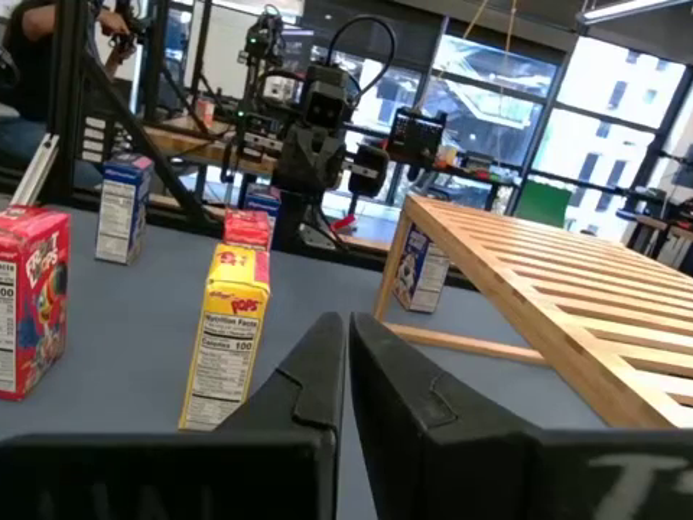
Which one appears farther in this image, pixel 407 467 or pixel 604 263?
pixel 604 263

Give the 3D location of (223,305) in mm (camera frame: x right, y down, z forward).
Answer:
(-74, 27, 278)

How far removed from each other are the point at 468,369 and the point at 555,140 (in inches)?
158.77

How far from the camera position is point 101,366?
0.330 m

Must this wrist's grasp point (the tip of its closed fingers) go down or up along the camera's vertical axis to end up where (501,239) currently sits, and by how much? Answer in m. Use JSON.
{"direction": "up", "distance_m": 0.036}

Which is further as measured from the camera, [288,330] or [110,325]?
[288,330]

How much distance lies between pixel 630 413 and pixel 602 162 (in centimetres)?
446.4

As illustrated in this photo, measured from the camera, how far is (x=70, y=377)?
1.020 feet

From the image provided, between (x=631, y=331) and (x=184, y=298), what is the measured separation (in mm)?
357

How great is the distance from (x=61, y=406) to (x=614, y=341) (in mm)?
322

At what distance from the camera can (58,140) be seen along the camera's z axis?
0.659 meters

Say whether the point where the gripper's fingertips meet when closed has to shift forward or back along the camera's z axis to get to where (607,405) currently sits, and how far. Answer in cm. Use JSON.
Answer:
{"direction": "forward", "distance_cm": 8.7}

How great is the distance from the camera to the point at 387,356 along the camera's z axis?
82 mm

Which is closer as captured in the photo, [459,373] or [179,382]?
[179,382]

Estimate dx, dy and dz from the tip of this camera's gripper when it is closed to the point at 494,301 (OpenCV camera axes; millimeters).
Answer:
(88, 7, 186)

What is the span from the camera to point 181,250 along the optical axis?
53.2 cm

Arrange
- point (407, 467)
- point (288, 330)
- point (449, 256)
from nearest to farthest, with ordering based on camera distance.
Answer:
point (407, 467) → point (449, 256) → point (288, 330)

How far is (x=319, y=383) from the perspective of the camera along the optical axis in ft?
0.234

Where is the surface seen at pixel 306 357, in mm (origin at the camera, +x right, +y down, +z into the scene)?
(-7, 17, 80)

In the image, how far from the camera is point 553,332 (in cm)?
23.7

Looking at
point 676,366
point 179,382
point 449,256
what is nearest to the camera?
point 676,366

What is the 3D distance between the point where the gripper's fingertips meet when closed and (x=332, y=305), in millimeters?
408

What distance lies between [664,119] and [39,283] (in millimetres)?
4801

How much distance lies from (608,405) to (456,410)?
164 millimetres

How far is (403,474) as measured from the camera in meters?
0.067

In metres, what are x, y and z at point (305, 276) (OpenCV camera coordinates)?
(-0.051, 0.020, 0.566)

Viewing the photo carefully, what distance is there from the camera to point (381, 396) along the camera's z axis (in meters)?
0.076
